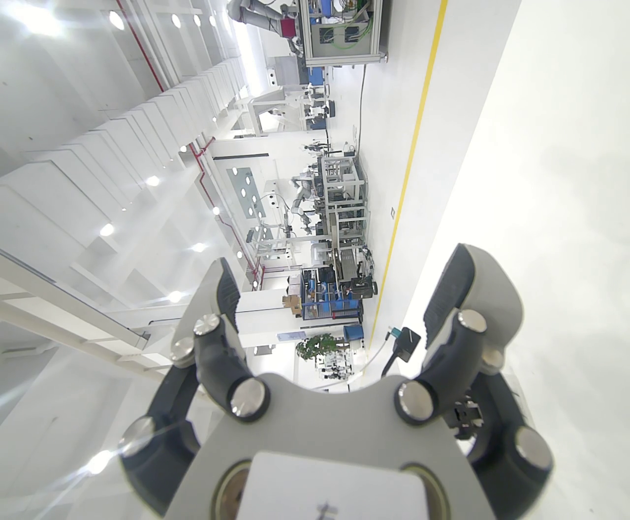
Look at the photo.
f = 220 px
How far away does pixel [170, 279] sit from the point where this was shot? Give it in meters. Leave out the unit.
4.56
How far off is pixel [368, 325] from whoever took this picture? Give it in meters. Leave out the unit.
5.44
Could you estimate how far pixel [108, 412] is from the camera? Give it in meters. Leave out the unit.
3.27
